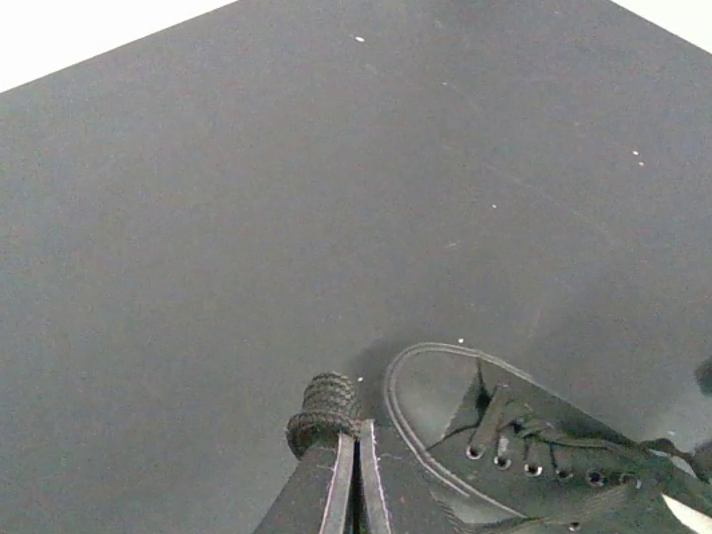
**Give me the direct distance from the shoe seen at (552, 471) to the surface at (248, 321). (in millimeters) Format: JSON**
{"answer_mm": 217}

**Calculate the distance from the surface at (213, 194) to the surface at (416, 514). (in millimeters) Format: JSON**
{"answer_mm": 405}

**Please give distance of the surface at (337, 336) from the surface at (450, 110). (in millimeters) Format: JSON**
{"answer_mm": 270}

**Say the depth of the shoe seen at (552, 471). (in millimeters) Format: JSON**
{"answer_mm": 284}

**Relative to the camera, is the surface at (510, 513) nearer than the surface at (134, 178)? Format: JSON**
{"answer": true}

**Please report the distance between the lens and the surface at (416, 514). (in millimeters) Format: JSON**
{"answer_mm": 62}

